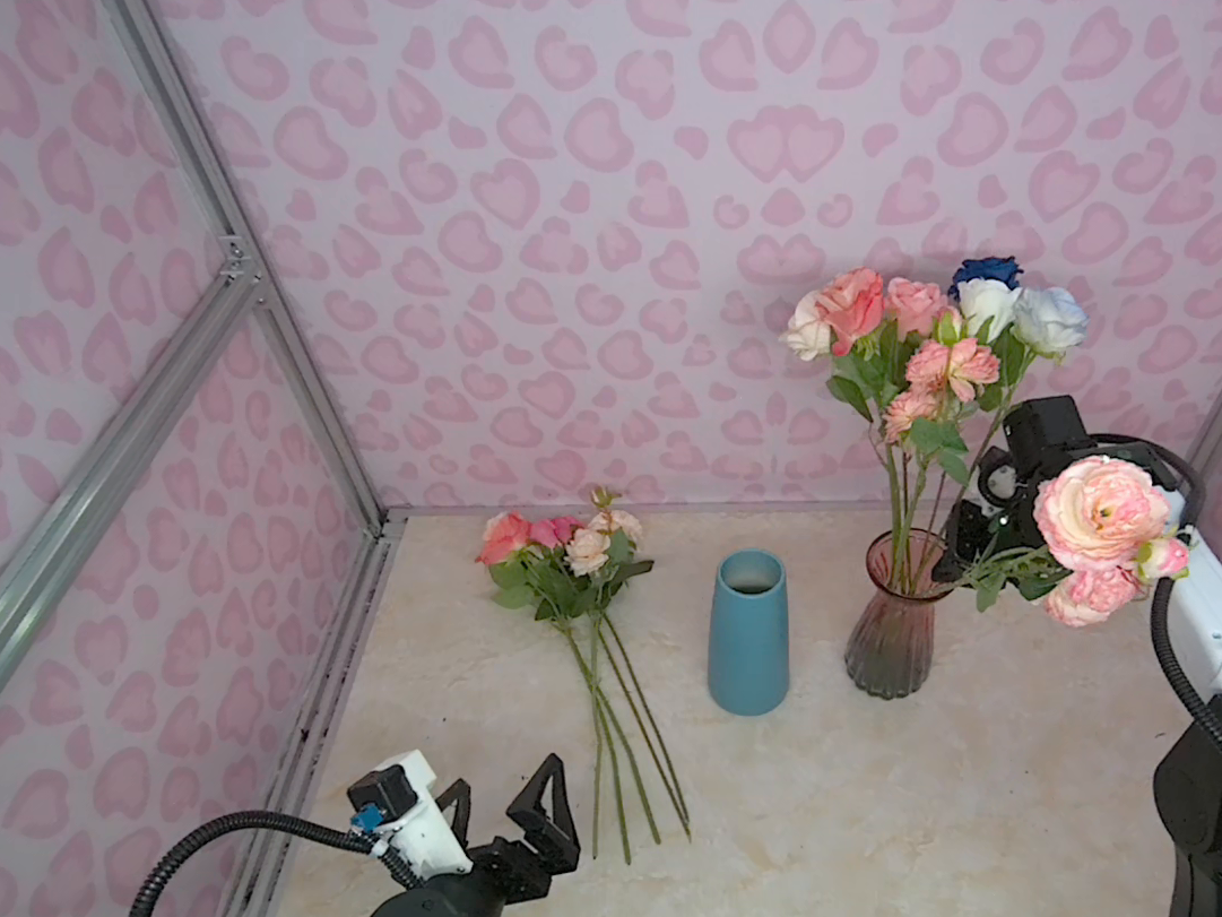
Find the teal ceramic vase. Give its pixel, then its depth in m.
(748, 641), 0.933 m
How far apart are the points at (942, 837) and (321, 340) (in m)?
0.948
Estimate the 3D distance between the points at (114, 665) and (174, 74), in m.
0.561
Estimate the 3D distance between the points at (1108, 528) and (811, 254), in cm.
58.6
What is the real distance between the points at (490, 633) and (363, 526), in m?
0.323
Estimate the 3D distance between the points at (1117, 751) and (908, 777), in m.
0.251
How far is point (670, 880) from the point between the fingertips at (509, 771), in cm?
28.5
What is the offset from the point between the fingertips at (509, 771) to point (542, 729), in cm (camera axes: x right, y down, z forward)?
-4.5, 2.2, 31.9
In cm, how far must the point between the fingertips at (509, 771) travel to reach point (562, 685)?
37.1
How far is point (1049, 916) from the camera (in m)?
0.864
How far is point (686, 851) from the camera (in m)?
0.908
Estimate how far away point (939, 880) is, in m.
0.888
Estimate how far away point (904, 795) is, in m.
0.952
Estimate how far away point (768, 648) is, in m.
0.939
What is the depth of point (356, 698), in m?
1.045
